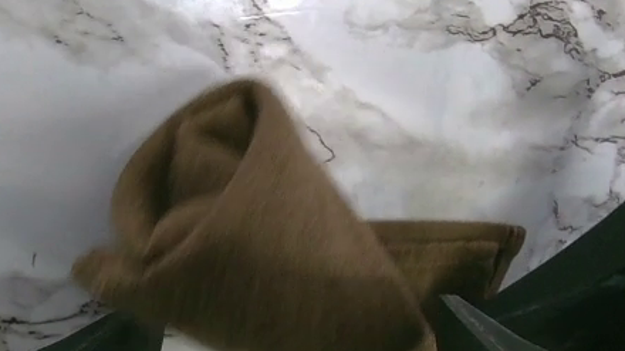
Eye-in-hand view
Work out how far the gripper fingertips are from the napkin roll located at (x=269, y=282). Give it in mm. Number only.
18

